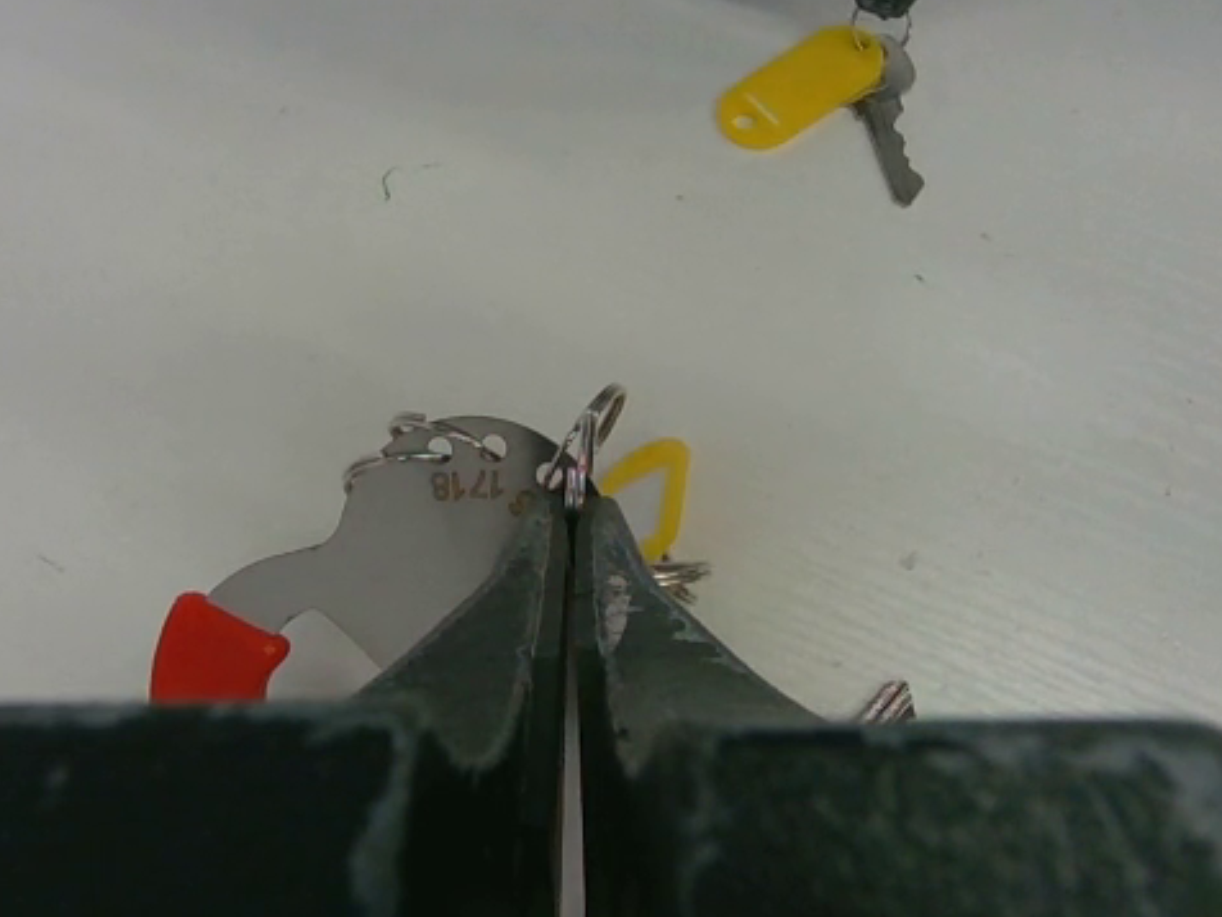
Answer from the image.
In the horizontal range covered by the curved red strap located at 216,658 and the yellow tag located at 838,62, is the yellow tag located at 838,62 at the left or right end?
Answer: right
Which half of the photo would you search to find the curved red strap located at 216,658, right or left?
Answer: left
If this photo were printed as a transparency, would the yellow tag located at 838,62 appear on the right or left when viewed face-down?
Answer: left
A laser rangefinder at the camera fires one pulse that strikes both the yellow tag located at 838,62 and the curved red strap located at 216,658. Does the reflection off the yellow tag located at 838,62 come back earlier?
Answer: no
